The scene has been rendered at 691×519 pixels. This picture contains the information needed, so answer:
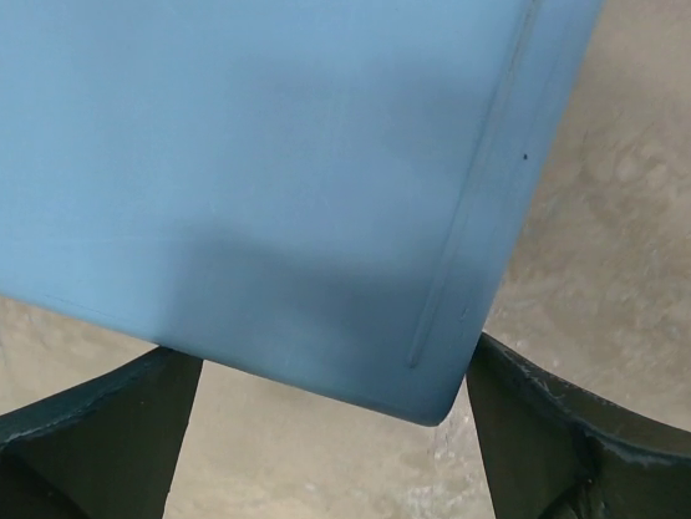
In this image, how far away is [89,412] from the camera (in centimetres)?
8.5

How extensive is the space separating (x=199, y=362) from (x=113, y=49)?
0.089 meters

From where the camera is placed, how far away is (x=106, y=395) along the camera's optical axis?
0.304 feet

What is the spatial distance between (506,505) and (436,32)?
10.5cm

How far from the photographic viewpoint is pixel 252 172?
10.4 centimetres

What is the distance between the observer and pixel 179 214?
0.352ft

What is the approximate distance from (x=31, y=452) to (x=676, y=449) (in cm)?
8.9

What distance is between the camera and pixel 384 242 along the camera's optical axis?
0.341ft

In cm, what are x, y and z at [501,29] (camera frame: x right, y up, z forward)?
(3.1, 4.5, 9.4)

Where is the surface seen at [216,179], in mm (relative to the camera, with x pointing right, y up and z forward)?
(-28, 17, 105)

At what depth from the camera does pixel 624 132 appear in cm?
17.2

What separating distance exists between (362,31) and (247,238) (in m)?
0.049

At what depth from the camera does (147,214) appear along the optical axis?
0.355 ft

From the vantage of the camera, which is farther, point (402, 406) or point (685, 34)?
point (685, 34)

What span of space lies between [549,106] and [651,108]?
10.2 centimetres

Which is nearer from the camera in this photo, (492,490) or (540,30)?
(540,30)

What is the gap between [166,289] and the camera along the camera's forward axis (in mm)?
111

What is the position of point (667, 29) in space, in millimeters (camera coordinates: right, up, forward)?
(112, 80, 163)

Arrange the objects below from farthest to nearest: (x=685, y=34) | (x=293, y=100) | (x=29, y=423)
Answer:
(x=685, y=34) > (x=293, y=100) > (x=29, y=423)

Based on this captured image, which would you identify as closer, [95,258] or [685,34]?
[95,258]

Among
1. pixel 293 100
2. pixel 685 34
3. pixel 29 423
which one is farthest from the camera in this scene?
pixel 685 34

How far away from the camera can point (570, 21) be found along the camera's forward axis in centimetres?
9.3

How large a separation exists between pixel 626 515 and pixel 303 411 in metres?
0.166
